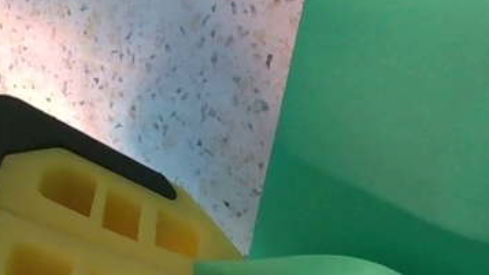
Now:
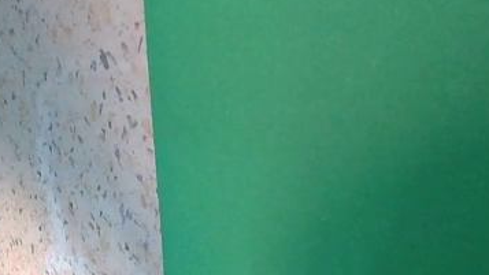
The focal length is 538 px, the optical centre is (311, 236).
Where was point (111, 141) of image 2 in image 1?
[210, 48]
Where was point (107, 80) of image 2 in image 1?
out of view
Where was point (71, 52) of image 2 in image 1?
out of view
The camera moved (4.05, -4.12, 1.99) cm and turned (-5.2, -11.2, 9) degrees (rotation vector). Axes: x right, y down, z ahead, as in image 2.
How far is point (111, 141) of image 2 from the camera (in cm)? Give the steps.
Same point in image 1: (210, 48)
Lens distortion: small
With the camera's turn undone = (210, 48) rotated by (5.2, 11.2, -9) degrees = (282, 7)
Shift in x = 282 - 111 = 171 px
Pixels from centre = 282 - 311 = -29 px
Depth = (focal length * move right - pixels from centre * move ahead) / shift = (538 * 4.05 - (-29) * 1.99) / 171 = (2178.9 - (-57.71)) / 171 = 2236.61 / 171 = 13.1 cm
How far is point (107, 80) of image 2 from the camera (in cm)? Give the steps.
Same point in image 1: out of view, so can't triangulate
Depth ≈ 12.6 cm
